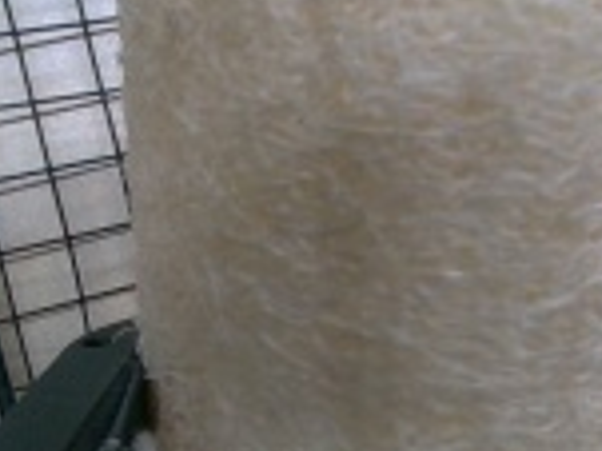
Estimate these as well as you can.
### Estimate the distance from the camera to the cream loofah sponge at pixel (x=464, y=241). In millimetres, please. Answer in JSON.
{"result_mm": 58}

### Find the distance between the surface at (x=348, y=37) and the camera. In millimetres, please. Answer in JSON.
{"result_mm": 56}

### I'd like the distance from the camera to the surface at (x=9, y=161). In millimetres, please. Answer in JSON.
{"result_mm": 171}

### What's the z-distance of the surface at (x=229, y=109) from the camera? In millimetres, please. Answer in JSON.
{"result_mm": 61}

